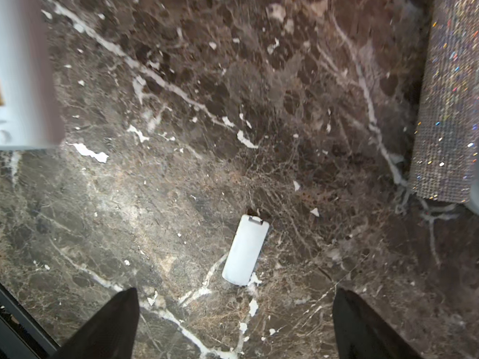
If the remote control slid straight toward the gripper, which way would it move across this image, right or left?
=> Right
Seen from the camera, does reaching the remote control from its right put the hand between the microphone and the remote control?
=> Yes
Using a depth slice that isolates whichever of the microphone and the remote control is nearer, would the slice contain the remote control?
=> Yes
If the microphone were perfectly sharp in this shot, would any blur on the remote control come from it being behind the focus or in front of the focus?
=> In front of the focus
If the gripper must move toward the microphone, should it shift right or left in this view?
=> Right
